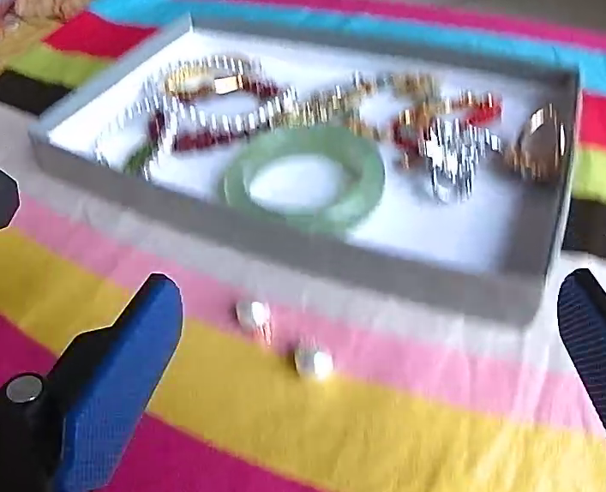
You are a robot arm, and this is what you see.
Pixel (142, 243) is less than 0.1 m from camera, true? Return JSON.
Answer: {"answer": false}
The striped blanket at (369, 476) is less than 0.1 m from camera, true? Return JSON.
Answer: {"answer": false}
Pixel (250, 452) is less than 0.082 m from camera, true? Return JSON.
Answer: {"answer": false}
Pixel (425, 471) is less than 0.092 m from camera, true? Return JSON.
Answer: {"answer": false}
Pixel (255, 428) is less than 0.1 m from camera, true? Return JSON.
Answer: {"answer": false}
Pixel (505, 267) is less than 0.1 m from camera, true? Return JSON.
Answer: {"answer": false}
